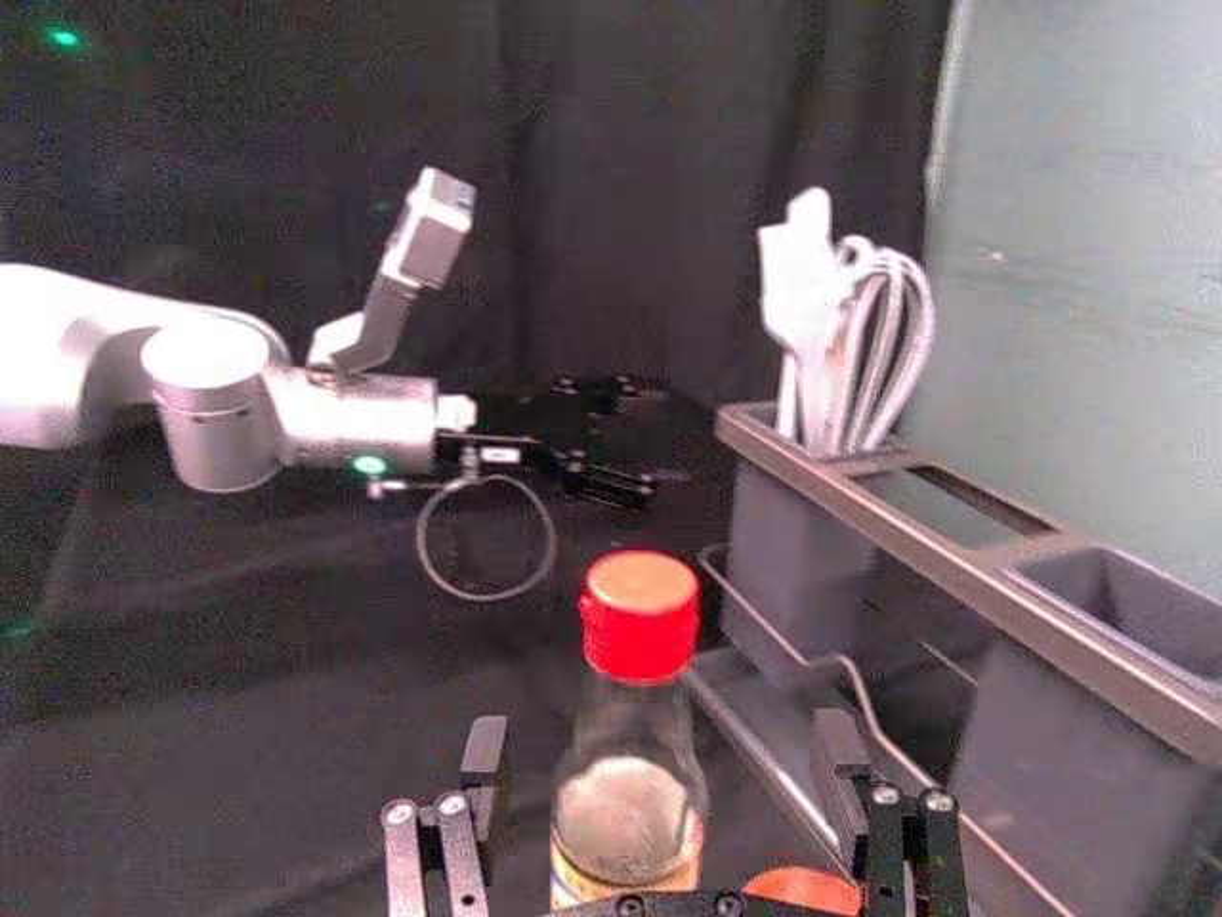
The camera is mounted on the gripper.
Please work out how wide the red cap near (642, 593) is. No need to be exact.
Answer: I'd estimate 0.03 m.
